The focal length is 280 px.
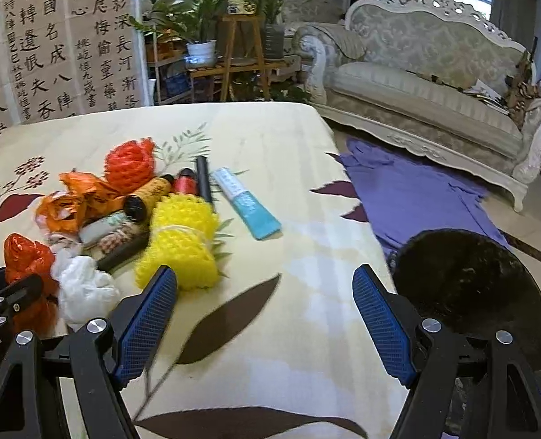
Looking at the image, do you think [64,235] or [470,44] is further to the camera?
[470,44]

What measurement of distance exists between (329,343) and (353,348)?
16mm

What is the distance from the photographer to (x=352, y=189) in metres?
0.275

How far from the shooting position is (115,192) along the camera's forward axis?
0.224 meters

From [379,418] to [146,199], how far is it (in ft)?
0.731

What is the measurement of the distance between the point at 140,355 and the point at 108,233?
16.6 centimetres

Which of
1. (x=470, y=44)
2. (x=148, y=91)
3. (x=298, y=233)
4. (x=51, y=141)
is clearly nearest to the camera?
(x=298, y=233)

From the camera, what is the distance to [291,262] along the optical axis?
0.674ft

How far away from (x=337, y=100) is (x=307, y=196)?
158.8 centimetres

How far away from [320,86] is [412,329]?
1802 millimetres

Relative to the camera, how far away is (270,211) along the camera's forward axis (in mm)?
247

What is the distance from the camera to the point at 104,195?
20.6cm

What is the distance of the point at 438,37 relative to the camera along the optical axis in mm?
1449

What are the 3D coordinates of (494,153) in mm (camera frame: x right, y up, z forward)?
(1292, 346, 1174)

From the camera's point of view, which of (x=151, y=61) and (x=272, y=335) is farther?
(x=151, y=61)

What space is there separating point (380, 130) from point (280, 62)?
0.733 metres

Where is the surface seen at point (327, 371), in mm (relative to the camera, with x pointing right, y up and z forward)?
(34, -91, 144)

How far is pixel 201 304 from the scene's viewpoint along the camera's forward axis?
0.581 feet

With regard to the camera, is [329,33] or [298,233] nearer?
[298,233]

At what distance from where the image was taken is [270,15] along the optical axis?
1.194m

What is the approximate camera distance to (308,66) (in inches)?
64.83

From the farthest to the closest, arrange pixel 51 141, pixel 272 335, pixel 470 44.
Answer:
pixel 470 44 > pixel 51 141 > pixel 272 335

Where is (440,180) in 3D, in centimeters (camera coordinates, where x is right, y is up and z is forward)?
(99.2, 21.1, 138.7)
